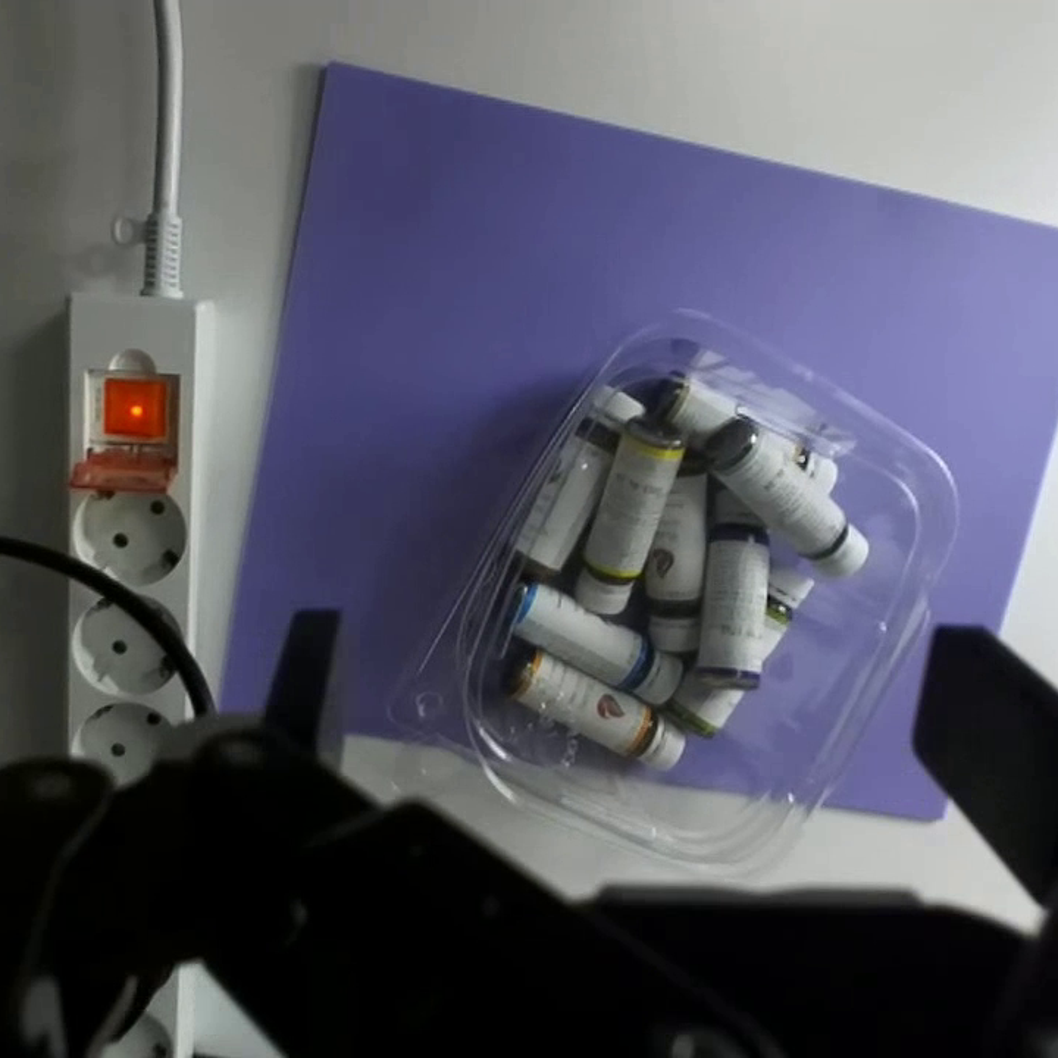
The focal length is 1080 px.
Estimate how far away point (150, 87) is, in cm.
40.0
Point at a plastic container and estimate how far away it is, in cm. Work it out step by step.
Position in the image: (714, 813)
Edges: (568, 823), (822, 378)
Apparent size = sqrt((822 - 568)^2 + (823 - 378)^2) = 512 px
True size: about 21.8 cm
Distance = focal length * true size / apparent size = 1080 * 21.8 / 512 = 46.0 cm
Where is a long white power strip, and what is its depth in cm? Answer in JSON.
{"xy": [140, 335], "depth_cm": 37.9}
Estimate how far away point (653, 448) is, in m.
0.397
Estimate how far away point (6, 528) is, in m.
0.426
